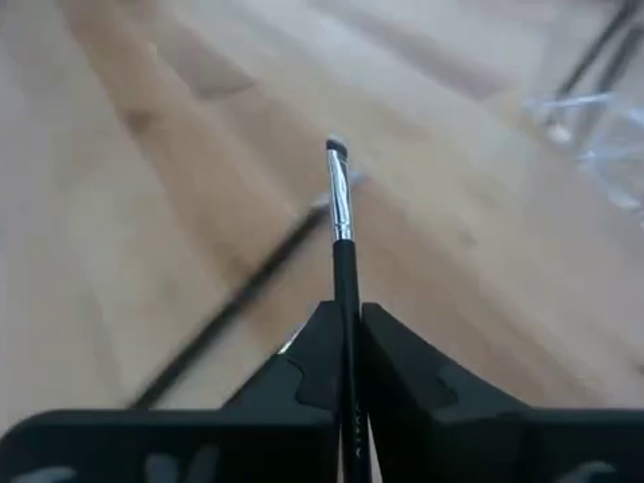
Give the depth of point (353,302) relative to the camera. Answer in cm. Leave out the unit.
10.4
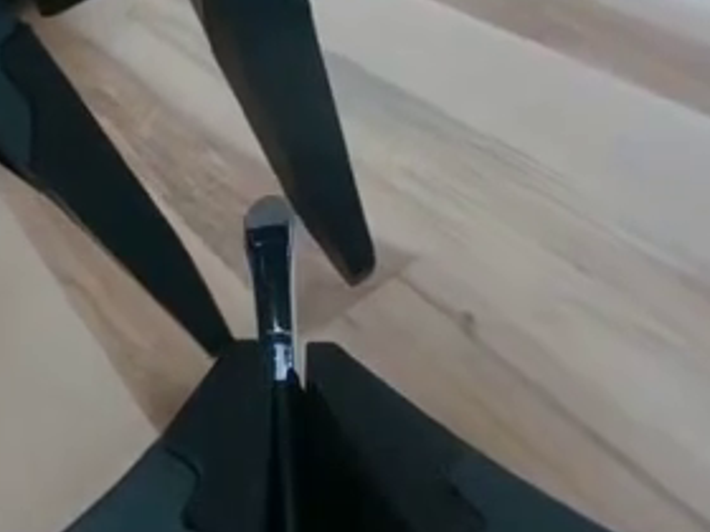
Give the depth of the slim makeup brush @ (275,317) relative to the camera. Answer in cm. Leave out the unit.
10.8
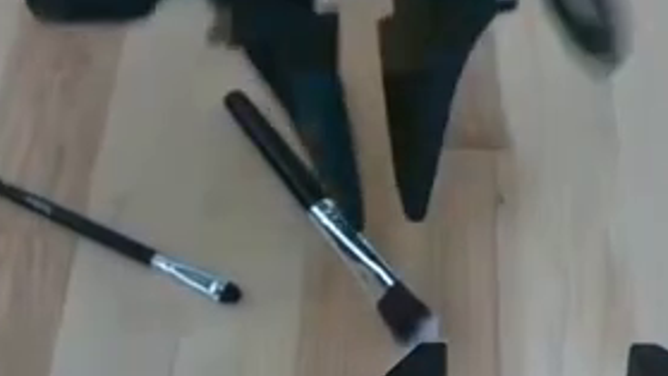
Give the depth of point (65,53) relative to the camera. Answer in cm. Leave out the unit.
36.4
